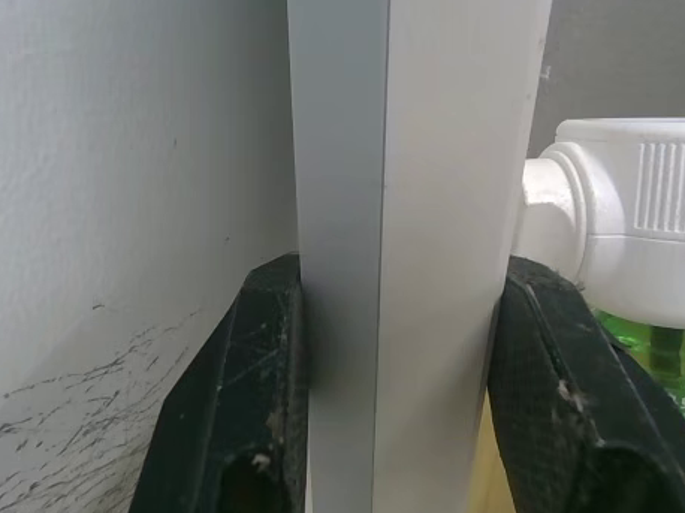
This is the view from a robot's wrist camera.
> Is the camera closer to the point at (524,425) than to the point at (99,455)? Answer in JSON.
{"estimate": true}
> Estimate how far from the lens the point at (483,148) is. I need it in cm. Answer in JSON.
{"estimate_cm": 7.0}
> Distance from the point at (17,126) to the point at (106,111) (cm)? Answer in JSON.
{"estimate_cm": 1.4}
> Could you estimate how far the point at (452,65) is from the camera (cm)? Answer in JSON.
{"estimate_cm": 6.5}
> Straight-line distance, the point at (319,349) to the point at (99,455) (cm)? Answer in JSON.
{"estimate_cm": 4.9}
